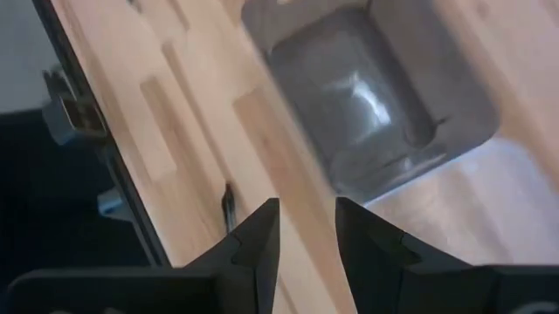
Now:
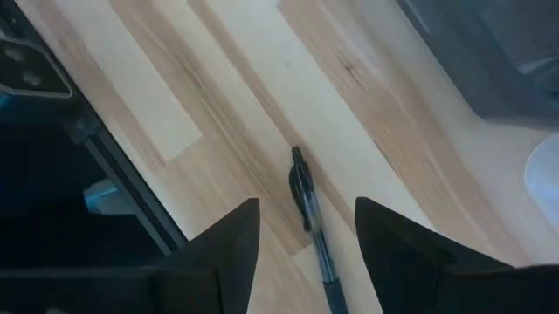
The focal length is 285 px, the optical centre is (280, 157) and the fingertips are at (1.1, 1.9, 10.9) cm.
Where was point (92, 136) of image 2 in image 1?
[110, 158]
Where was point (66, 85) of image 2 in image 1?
[103, 126]
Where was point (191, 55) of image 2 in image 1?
[178, 119]
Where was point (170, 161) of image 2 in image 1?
[155, 182]
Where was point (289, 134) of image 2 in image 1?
[225, 174]
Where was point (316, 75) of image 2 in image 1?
[245, 142]
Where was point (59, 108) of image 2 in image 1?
[98, 141]
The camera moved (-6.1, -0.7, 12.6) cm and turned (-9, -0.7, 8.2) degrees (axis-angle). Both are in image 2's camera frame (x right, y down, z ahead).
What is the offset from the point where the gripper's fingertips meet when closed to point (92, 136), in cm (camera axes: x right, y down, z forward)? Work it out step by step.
In image 1: (110, 158)
Lens distortion: small, but there's too little parallax to triangulate reliably
Depth by eye ~ 19.6 cm
Right of the camera ~ -13.1 cm
Down from the camera ~ -1.5 cm
Offset = (right, down, depth) - fingertips = (-13.1, -1.5, 19.6) - (1.1, 1.9, 10.9) = (-14.2, -3.4, 8.7) cm
Between the fingers? no
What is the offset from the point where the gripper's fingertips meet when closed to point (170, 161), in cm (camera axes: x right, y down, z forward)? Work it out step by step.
In image 1: (155, 182)
Lens distortion: small, but there's too little parallax to triangulate reliably
Depth by eye ~ 19.3 cm
Right of the camera = (x - centre x) * depth / focal length = (170 - 280) * 19.3 / 285 = -7.4 cm
Down from the camera = (y - centre y) * depth / focal length = (161 - 157) * 19.3 / 285 = 0.3 cm
Offset = (right, down, depth) - fingertips = (-7.4, 0.3, 19.3) - (1.1, 1.9, 10.9) = (-8.5, -1.6, 8.4) cm
Between the fingers? no
